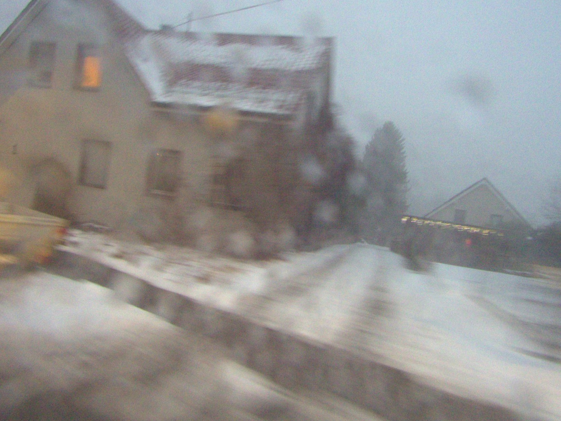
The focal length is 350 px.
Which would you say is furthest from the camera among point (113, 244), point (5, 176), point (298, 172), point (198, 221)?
point (5, 176)

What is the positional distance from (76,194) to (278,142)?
7.08 meters

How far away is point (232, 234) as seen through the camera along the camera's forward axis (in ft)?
33.0

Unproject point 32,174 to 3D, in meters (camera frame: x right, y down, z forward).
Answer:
(-8.59, -1.20, 12.03)

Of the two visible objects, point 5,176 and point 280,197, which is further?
point 5,176

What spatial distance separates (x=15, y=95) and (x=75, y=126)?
281 centimetres

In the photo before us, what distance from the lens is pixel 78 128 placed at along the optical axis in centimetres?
1161

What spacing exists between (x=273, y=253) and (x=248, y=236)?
904 millimetres

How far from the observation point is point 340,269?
32.1 ft

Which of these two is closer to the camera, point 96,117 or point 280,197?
point 280,197

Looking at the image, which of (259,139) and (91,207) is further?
(91,207)

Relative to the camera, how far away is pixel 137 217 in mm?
10948

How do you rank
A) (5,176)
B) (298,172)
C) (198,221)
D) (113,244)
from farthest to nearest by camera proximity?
(5,176), (198,221), (298,172), (113,244)

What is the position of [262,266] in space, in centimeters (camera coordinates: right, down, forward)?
(-40, 123, 786)

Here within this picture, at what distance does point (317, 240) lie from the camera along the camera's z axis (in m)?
13.4

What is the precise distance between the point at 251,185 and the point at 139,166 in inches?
156

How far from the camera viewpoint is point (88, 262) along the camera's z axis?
7337 millimetres

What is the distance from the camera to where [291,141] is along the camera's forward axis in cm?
926

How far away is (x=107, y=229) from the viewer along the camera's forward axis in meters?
10.3

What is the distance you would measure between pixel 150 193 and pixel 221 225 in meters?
2.67

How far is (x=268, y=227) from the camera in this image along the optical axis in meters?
9.89

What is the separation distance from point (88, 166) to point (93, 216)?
1710 millimetres

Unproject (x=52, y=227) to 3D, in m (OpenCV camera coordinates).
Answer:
(-3.76, 0.28, 5.71)
